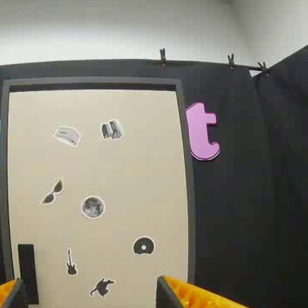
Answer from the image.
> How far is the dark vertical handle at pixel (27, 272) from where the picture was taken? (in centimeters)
43.4
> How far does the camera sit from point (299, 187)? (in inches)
47.4
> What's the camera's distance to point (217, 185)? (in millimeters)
1198
